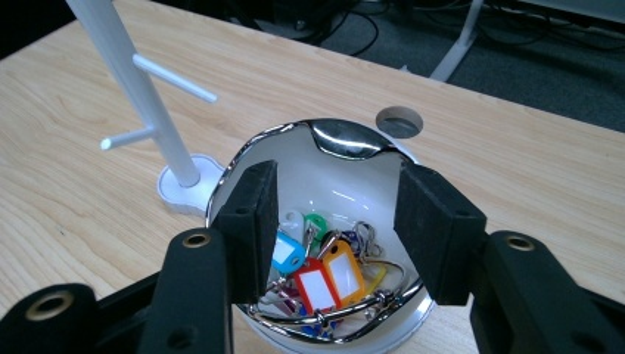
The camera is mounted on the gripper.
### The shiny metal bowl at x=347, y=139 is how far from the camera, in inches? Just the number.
6.8

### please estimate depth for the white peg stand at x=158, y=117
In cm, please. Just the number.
22.8

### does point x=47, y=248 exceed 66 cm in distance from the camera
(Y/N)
N.

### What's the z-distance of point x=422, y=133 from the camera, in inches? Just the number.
12.9

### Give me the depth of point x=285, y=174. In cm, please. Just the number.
23.1

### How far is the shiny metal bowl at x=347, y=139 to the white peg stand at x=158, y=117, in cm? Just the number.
14.2

